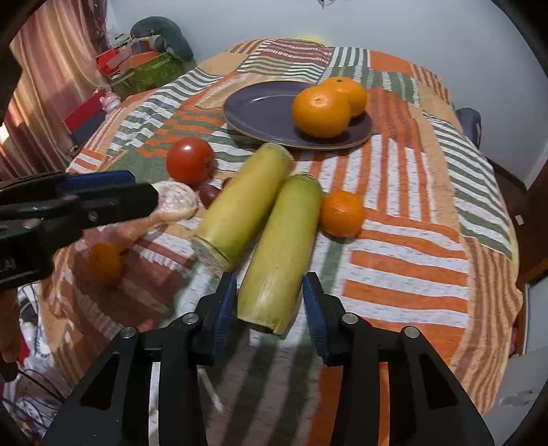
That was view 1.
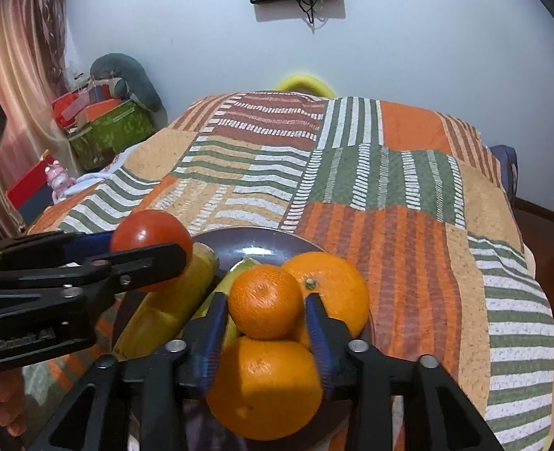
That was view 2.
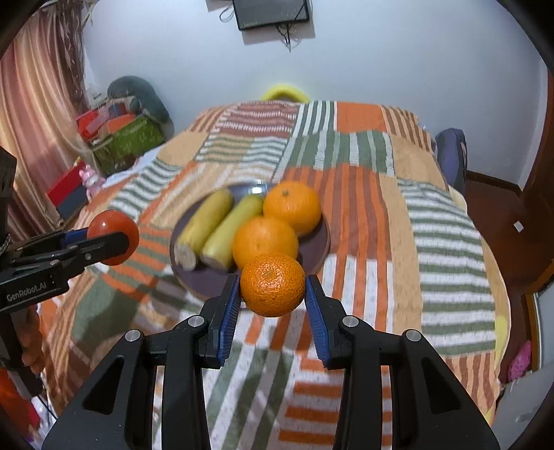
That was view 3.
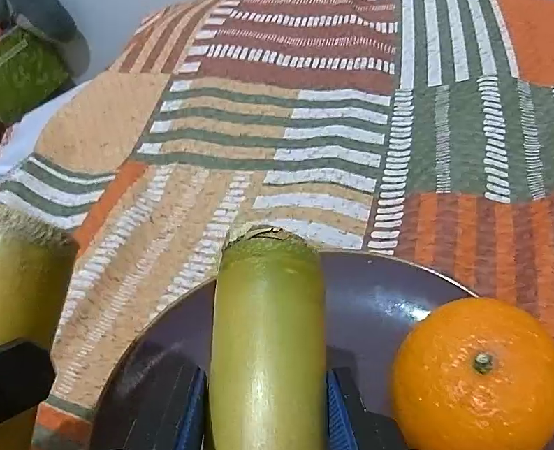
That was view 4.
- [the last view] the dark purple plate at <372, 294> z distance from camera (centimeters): 19.2
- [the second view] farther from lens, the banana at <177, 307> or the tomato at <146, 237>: banana
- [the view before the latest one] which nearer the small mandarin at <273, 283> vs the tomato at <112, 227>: small mandarin
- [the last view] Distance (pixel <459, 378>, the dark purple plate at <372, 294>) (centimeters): 7.4
